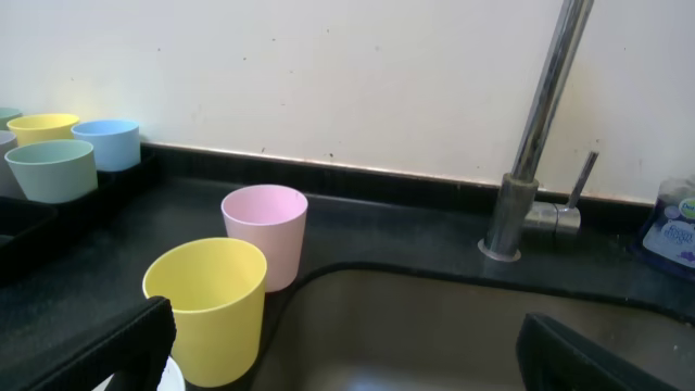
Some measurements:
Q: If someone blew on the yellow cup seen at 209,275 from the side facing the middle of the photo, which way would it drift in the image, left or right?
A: left
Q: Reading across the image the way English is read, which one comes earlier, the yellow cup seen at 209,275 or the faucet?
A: the yellow cup
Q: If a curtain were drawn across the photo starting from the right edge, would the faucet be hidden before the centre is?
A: yes
